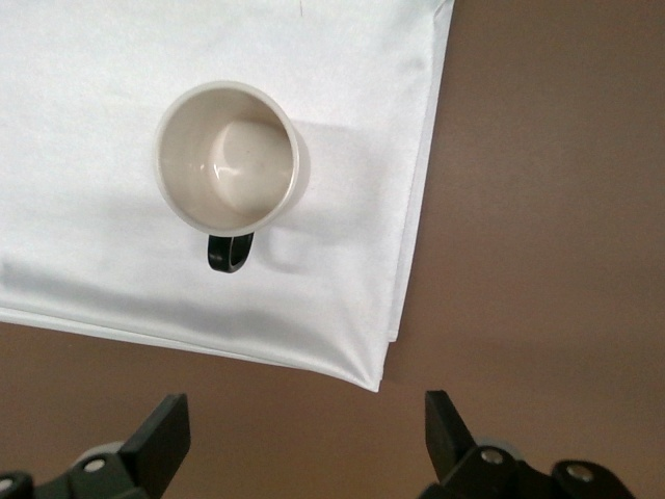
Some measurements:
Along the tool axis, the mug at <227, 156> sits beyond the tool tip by 18.6 centimeters.
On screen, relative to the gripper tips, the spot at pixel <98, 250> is higher.
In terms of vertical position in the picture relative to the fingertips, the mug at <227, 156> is further up.
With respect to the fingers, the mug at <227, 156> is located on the left.
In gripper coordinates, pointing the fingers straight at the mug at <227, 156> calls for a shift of 7.7 centimeters to the left and 11.8 centimeters up.
